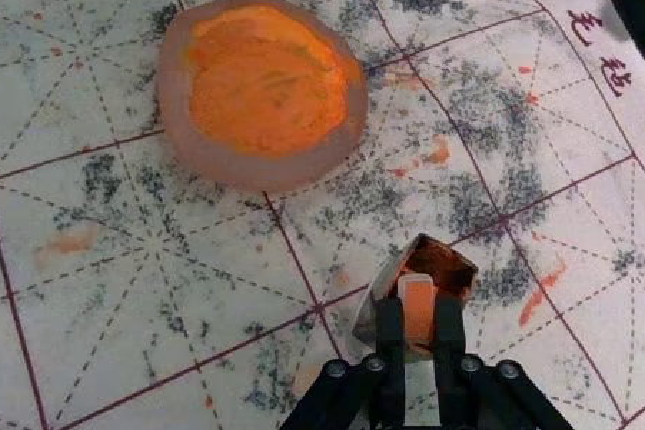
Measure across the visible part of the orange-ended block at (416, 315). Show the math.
True span ≈ 2.0 cm
Endpoints: (416, 273), (416, 347)
Apparent span = 347 − 273 = 74 px
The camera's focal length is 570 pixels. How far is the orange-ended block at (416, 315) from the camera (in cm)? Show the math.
Depth = focal length × true span / apparent span = 570 × 2.0 / 74 = 15.4 cm
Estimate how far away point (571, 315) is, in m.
0.256
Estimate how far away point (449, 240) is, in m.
0.256
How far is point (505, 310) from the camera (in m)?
0.250
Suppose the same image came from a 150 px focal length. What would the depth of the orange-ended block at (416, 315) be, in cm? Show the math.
Depth = focal length × true span / apparent span = 150 × 2.0 / 74 = 4.1 cm
